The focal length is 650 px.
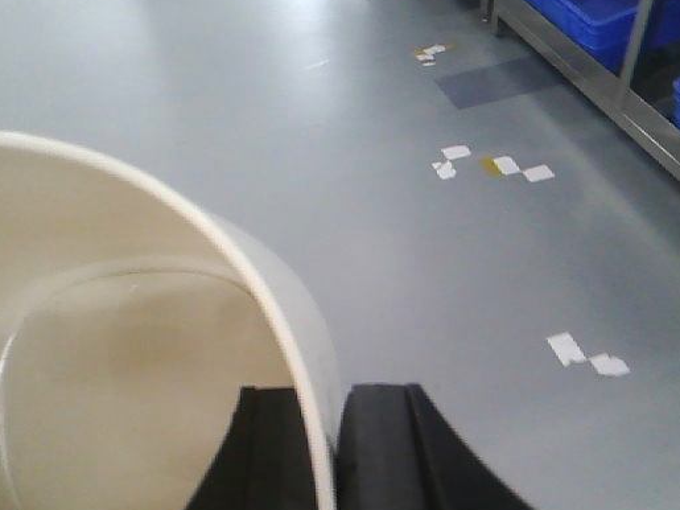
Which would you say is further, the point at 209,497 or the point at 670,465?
the point at 670,465

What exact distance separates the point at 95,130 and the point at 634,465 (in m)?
1.60

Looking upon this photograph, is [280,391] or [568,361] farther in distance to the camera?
[568,361]

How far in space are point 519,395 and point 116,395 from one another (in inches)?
41.46

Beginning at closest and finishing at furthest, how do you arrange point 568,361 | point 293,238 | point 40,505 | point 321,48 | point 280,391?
1. point 280,391
2. point 40,505
3. point 568,361
4. point 293,238
5. point 321,48

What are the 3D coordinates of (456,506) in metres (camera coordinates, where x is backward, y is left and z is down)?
(-0.081, -0.014, 0.031)

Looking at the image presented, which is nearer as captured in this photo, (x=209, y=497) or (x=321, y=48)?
(x=209, y=497)

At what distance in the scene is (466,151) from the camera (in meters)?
1.70

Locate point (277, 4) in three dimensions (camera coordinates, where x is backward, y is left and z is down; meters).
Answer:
(-2.346, 0.223, -0.898)

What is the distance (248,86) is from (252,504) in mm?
2003

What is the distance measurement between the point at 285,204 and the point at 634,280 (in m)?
0.80

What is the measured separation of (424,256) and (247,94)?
87.4 cm

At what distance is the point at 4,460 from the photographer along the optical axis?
0.20 m

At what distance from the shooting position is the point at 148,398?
205mm

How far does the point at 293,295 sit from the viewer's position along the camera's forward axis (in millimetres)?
133

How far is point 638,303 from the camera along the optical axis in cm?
127.0

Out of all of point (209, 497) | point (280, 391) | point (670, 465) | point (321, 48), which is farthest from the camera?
point (321, 48)

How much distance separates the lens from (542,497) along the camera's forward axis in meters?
1.05

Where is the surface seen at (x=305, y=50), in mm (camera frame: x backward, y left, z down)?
(-2119, 112, -662)

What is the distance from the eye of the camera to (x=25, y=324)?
0.20 m

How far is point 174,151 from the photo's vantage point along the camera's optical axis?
179.3 cm

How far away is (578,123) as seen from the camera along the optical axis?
1.73m

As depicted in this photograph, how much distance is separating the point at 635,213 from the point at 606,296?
0.26 metres
